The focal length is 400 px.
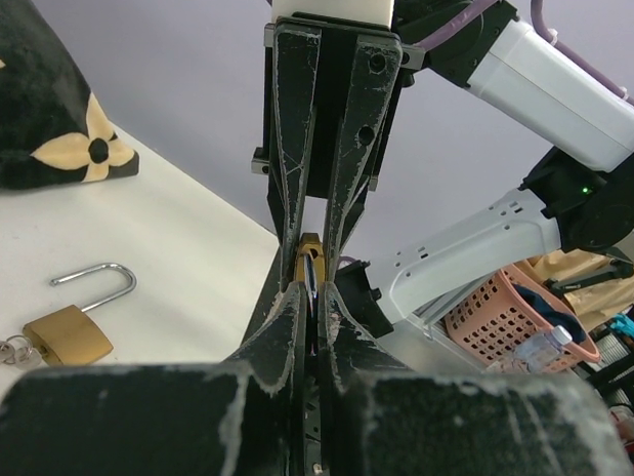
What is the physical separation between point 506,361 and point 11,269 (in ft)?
2.573

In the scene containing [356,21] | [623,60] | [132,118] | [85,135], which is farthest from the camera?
[132,118]

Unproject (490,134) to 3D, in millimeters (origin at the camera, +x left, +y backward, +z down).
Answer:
(-285, -653, -170)

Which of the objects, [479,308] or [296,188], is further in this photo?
[479,308]

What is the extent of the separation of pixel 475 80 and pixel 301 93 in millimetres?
165

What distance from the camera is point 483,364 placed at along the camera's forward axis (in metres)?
0.817

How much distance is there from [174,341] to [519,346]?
2.127 ft

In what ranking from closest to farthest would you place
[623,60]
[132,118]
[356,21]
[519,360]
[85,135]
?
[356,21] < [85,135] < [623,60] < [132,118] < [519,360]

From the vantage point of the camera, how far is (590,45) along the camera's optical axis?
1.854 feet

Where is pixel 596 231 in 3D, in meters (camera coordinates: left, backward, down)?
(-0.266, -0.374, -0.006)

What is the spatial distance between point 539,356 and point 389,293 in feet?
1.582

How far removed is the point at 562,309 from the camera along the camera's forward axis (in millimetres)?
887

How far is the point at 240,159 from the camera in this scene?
72.1 cm

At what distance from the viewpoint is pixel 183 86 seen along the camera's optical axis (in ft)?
2.191

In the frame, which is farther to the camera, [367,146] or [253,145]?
[253,145]

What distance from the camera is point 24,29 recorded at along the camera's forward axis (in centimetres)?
39.0

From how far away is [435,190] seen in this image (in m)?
0.711

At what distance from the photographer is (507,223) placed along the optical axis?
1.291ft

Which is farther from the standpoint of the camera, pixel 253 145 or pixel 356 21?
pixel 253 145

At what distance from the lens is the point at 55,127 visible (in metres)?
0.427

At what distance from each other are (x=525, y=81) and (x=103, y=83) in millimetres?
661

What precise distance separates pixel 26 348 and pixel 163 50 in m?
0.508

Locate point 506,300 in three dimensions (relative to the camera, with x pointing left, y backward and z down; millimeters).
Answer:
(-359, -751, 118)
